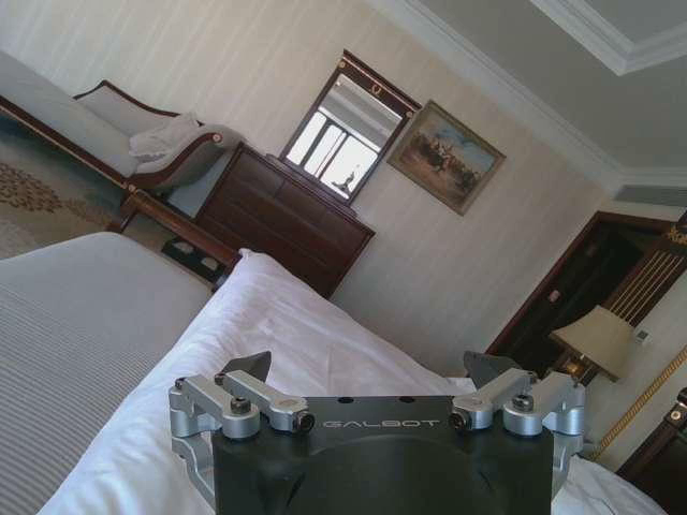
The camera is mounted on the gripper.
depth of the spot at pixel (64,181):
9.0 ft
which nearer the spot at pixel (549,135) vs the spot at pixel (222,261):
the spot at pixel (222,261)
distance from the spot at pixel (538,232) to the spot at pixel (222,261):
9.8 ft
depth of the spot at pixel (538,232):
12.1 ft
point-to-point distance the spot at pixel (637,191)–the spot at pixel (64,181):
13.7 ft
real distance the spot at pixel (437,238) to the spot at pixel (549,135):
4.1 ft
